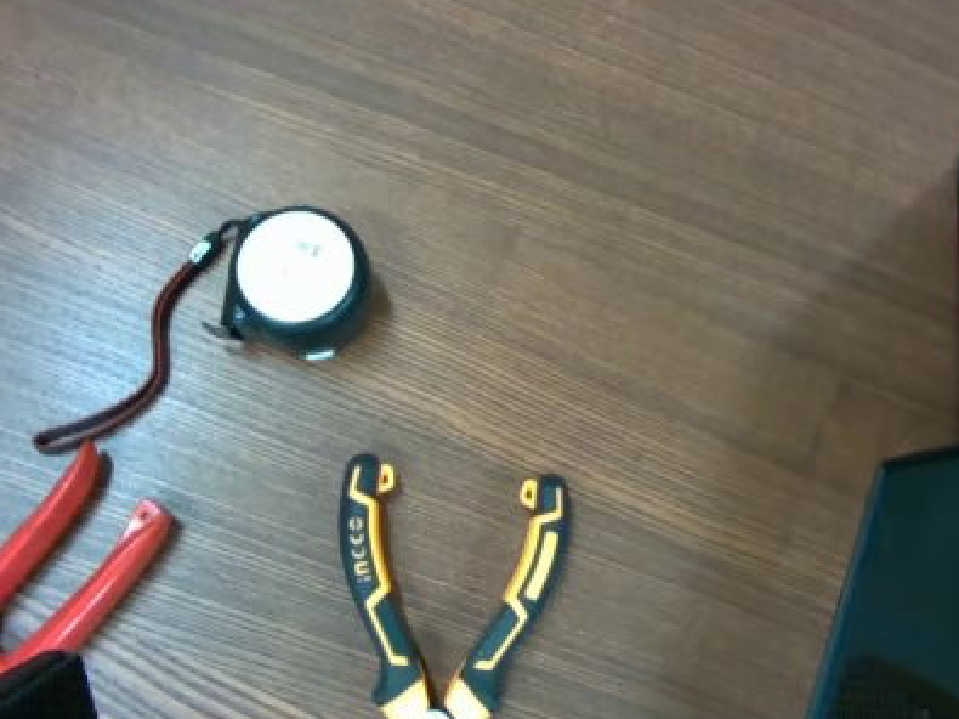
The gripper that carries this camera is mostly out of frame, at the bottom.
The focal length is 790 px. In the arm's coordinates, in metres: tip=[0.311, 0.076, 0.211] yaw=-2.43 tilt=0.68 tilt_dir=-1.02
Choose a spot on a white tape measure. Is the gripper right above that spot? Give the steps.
White tape measure: at (294, 275)
Spot straight below the gripper: (390, 617)
Gap right in the picture ≈ -0.041 m
Gap up in the picture ≈ 0.125 m
Picture right, in the arm's axes = (cos(yaw), sin(yaw)) = (cos(-2.43), sin(-2.43)) = (-0.757, -0.653)
Picture up, in the arm's axes = (-sin(yaw), cos(yaw)) = (0.653, -0.757)
Move = gap right · picture right + gap up · picture up = -0.041 · (-0.757, -0.653) + 0.125 · (0.653, -0.757) = (0.113, -0.068) m
Goal = tip + move = (0.311, 0.076) + (0.113, -0.068) = (0.424, 0.008) m
Length of the move = √(0.113² + (-0.068)²) = 0.132 m
Lined up (within 0.02 m)? 0.132 ≥ 0.02, so no
